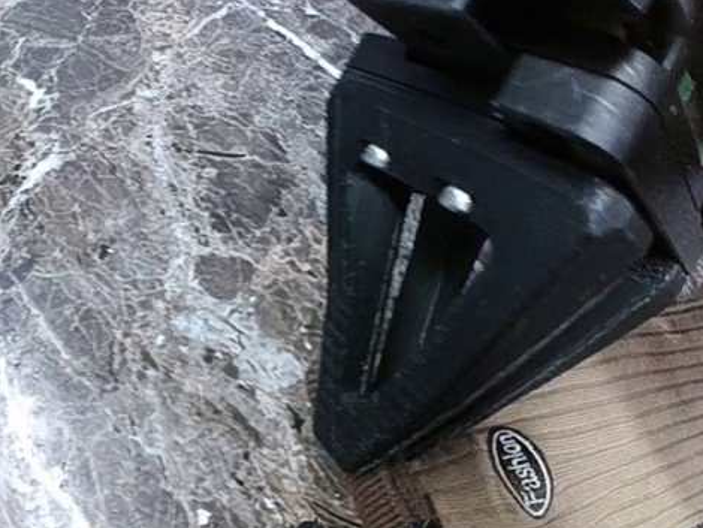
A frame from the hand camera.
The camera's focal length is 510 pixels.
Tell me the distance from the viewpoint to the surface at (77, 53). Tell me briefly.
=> I'd estimate 190 millimeters.
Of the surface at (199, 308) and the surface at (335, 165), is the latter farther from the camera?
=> no
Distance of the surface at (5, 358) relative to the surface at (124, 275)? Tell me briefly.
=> roughly 42 millimeters
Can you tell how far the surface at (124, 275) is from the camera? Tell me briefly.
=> Somewhere near 137 millimeters.
